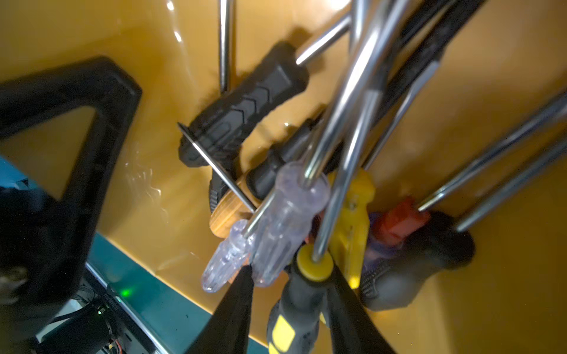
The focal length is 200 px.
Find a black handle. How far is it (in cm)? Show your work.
Location: (223, 126)
Endpoints: (205, 147), (295, 59)
Apparent size = √((295 − 205)² + (147 − 59)²) = 126 px
Actual size ≈ 5.6 cm
Distance from the camera = focal length × actual size / apparent size = 200 × 5.6 / 126 = 8.9 cm
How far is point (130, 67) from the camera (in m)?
0.078
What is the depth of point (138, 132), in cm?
9.4
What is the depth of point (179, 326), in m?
0.256
